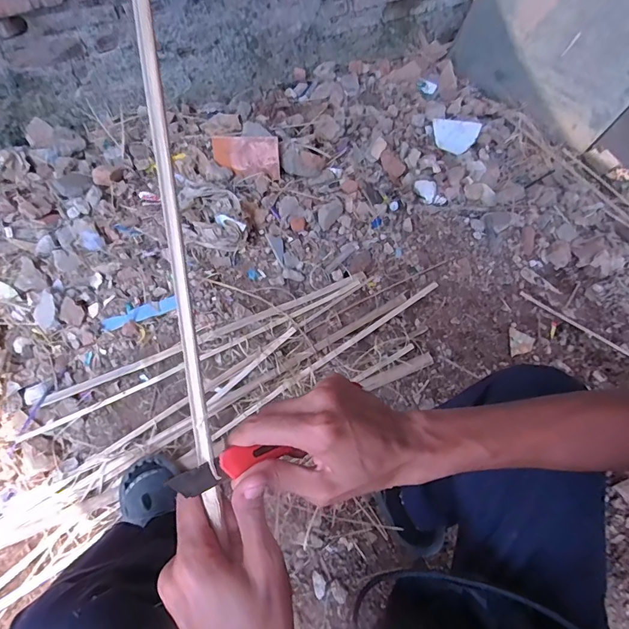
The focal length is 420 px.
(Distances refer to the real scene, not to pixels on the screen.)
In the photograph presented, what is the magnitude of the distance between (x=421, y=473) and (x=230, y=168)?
113.5cm

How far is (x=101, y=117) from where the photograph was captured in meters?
1.352

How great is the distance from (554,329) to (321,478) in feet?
3.266

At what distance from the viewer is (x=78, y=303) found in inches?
41.92

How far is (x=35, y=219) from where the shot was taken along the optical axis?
1.166 m

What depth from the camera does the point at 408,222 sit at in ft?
4.110

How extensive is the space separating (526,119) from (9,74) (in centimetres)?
157.3

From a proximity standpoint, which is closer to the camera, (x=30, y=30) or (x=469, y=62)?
(x=30, y=30)

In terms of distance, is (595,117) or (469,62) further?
(469,62)

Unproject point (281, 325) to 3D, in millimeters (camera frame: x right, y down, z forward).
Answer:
(-84, 28, 1068)

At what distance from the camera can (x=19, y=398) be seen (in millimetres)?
949

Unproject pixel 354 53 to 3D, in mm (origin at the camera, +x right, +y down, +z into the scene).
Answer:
(145, -945, 1534)

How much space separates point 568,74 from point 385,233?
2.617 feet

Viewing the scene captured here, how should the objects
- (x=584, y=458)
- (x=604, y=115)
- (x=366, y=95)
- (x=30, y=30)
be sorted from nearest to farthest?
1. (x=584, y=458)
2. (x=30, y=30)
3. (x=604, y=115)
4. (x=366, y=95)

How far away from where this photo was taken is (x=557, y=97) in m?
1.388

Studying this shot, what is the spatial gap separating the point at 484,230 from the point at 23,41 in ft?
4.580

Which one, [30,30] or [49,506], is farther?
[30,30]

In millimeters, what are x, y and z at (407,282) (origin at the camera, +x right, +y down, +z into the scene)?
(256, -86, 1159)

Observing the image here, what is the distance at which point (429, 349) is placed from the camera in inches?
42.05

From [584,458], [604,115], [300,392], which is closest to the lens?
[584,458]

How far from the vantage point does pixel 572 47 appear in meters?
1.278

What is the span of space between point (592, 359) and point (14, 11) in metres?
1.729

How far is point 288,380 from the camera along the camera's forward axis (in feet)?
3.226
